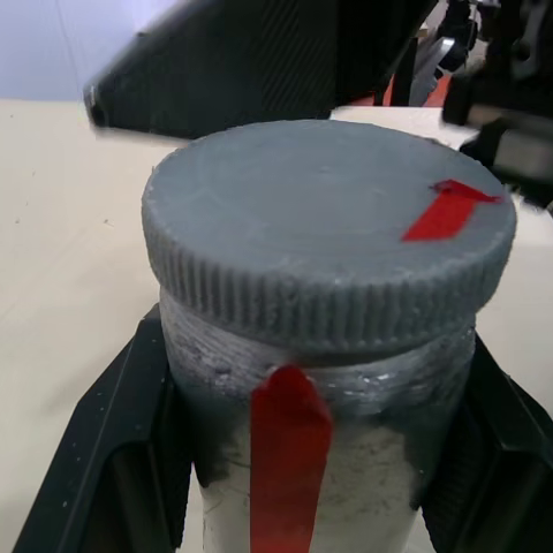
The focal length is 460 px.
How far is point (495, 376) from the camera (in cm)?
6.7
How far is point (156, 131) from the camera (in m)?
0.07
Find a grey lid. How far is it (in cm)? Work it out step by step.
Location: (278, 221)
Edges: (145, 230), (511, 242)
Size in pixels = sqrt((511 - 145)^2 + (242 - 230)^2) = 366 px
Real size: about 4.5 cm
Depth = focal length * real size / size in pixels = 460 * 4.5 / 366 = 5.7 cm
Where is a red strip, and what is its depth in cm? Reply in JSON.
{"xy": [286, 509], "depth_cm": 6.3}
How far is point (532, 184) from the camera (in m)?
0.09
